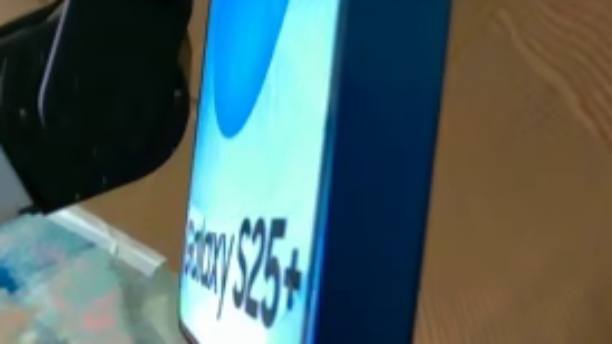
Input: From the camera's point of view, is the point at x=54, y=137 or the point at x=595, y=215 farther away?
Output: point at x=595, y=215
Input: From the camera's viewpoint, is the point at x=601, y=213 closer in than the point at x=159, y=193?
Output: yes
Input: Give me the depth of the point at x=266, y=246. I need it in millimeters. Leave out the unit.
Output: 61
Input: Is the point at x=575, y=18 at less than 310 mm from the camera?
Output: no
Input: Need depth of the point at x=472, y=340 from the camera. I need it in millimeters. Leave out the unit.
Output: 495
